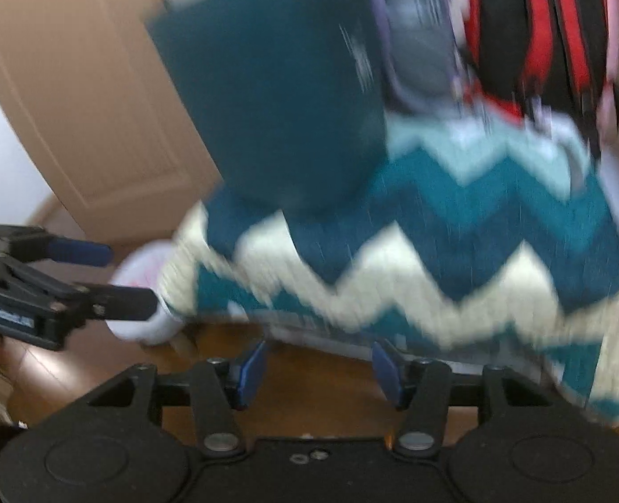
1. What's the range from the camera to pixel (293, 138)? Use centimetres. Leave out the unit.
32.0
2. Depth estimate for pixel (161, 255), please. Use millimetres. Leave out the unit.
793
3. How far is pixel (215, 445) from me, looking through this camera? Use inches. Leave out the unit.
2.1
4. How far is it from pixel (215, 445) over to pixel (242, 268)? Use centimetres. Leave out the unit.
39.2
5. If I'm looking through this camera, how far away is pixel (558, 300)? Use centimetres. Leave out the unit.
27.6
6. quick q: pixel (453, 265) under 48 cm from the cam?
Yes.
